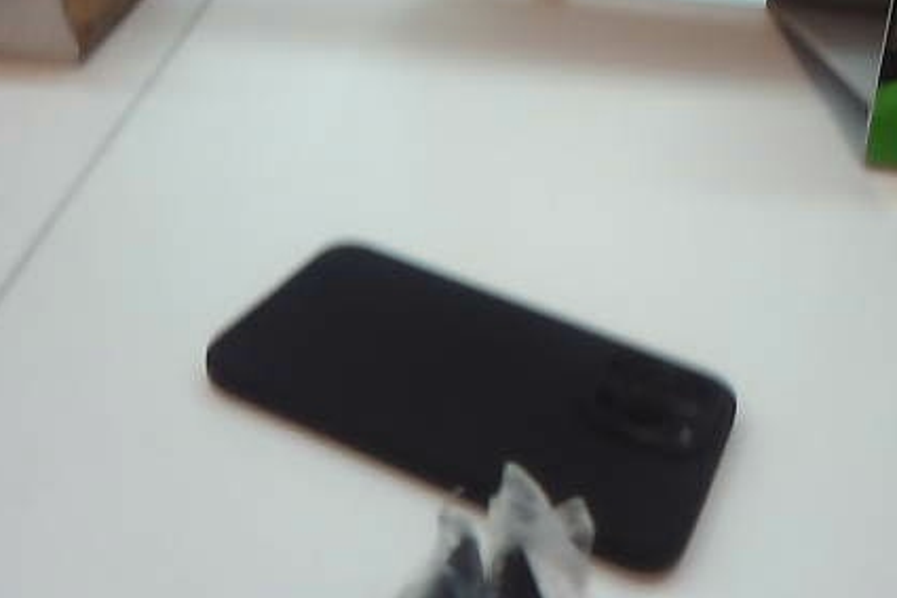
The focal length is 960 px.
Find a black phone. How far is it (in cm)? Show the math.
Pixel: (450, 383)
Endpoints: (250, 313), (708, 486)
Size in the image = √((708 − 250)² + (486 − 313)²) = 490 px
True size ≈ 16.0 cm
Distance from the camera = focal length × true size / size in the image = 960 × 16.0 / 490 = 31.3 cm
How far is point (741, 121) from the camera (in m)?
0.509
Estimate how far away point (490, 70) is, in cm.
52.6
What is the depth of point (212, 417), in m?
0.296
